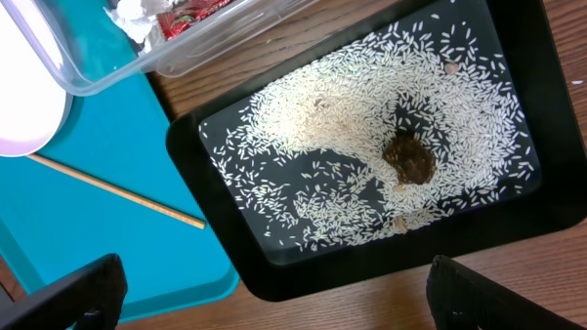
Measured along the approach axis, the fingertips are short of the black tray @ (x=549, y=210) by 0.133 m.
Lining my fingers up with the black tray @ (x=549, y=210) takes a sideways move of 0.211 m right.
